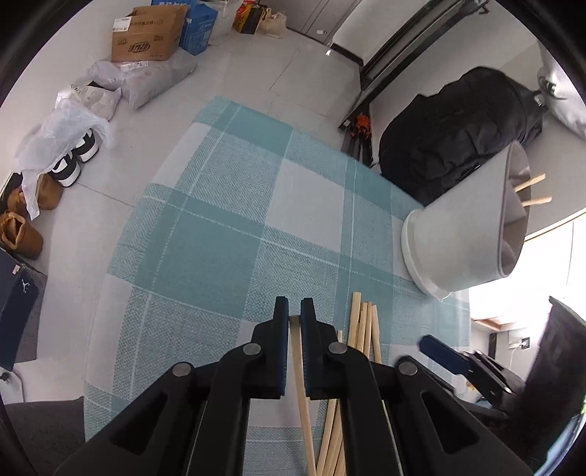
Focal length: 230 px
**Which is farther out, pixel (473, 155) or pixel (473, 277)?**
Pixel (473, 155)

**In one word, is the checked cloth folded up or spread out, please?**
Spread

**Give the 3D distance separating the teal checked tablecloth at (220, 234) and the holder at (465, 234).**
20.0 centimetres

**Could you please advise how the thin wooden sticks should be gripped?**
Gently, to avoid snapping them.

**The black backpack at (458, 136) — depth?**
30.0 centimetres

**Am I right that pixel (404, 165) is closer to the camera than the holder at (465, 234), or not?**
No

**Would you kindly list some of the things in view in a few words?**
Checked cloth, wooden sticks, white cup-like container, black bag, shoes, cardboard box.

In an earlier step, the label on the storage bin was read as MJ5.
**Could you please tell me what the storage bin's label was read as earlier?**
The storage bin's label was read as MJ5.

